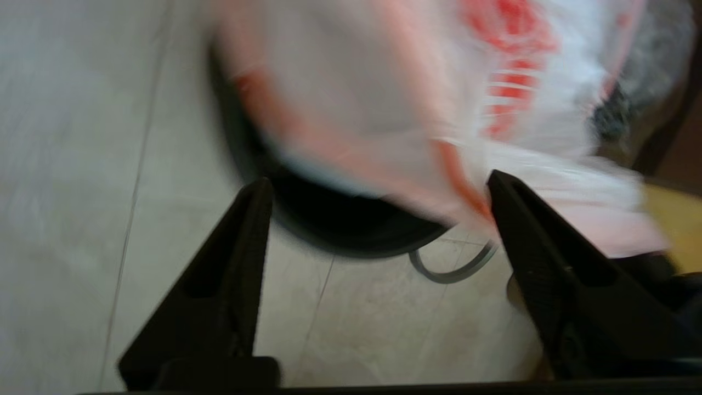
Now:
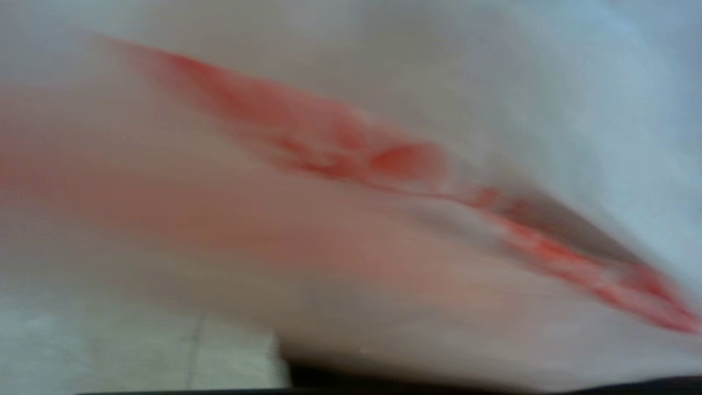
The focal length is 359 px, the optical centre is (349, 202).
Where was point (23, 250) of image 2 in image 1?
out of view
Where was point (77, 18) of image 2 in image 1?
[19, 89]
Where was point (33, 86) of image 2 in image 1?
out of view
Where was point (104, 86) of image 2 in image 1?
[39, 135]
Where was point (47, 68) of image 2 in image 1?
out of view
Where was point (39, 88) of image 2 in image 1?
out of view
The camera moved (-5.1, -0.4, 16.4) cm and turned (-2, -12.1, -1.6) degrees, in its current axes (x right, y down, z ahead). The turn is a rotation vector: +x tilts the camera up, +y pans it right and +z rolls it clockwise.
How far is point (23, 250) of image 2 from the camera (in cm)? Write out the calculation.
In image 1: out of view, so can't triangulate
Depth ~ 30.9 cm
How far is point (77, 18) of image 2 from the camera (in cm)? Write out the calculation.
In image 1: (19, 89)
Lens distortion: small
Without the rotation = (19, 89) rotated by (2, 12.1, 1.6) degrees = (138, 86)
Parallax in y = 86 - 18 = 68 px
Pixels from centre = 86 - 202 = -116 px
Depth = (focal length * move down - pixels from centre * move ahead) / parallax = (359 * (-0.4) - (-116) * 16.4) / 68 = (-143.6 - (-1902.4)) / 68 = 1758.8 / 68 = 25.9 cm
